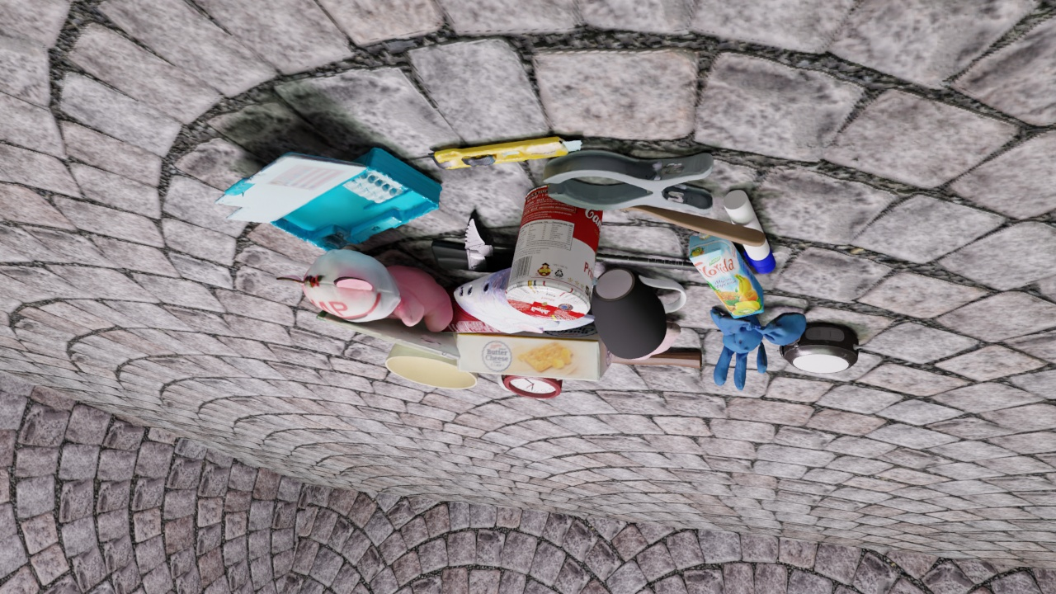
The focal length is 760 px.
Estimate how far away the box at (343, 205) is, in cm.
82.9
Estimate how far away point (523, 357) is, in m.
1.046
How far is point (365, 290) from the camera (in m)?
0.905
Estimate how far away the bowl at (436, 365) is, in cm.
122.4
